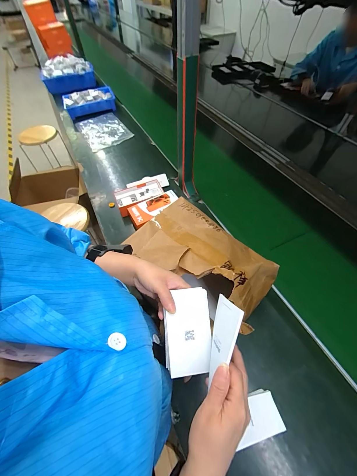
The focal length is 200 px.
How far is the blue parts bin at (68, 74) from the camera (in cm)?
141.9
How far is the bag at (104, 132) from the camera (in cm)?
115.6
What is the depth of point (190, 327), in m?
0.31
